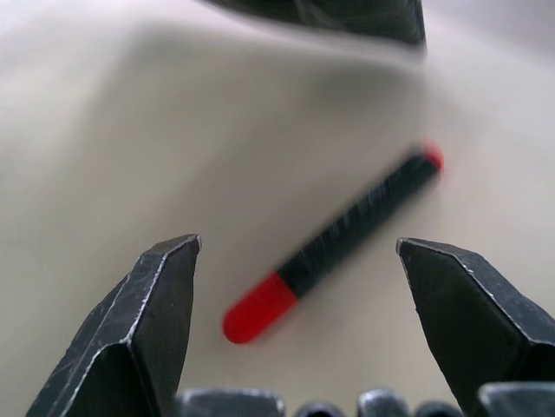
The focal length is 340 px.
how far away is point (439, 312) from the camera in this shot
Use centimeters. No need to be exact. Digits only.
8
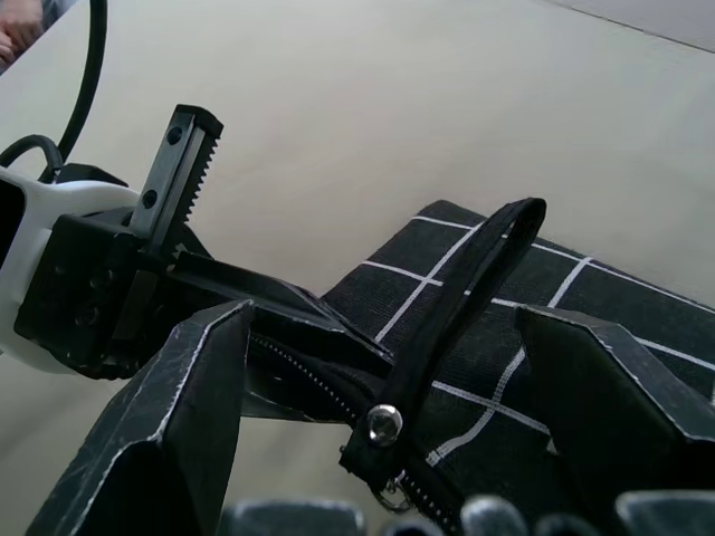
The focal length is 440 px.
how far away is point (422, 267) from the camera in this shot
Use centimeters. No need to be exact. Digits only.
18
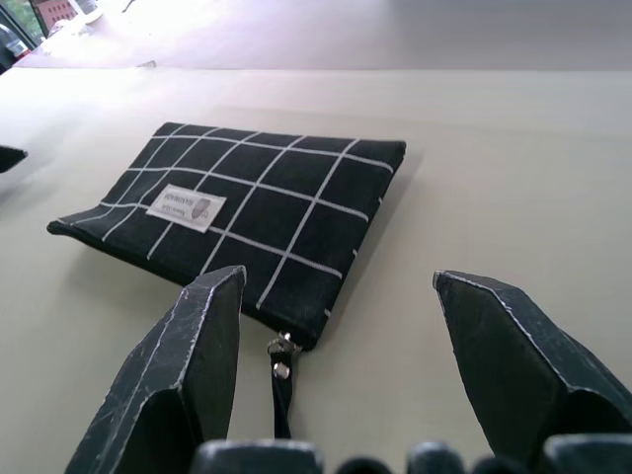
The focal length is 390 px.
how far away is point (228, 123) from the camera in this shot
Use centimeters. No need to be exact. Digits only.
33
